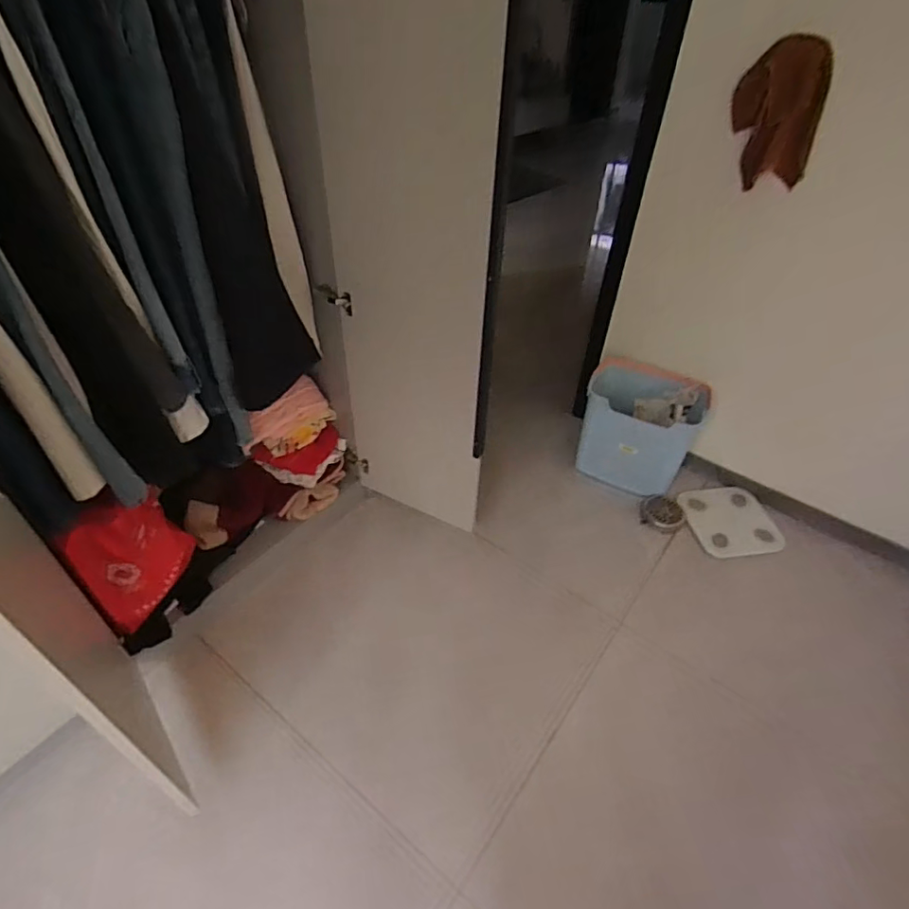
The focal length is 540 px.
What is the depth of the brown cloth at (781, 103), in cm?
131.4
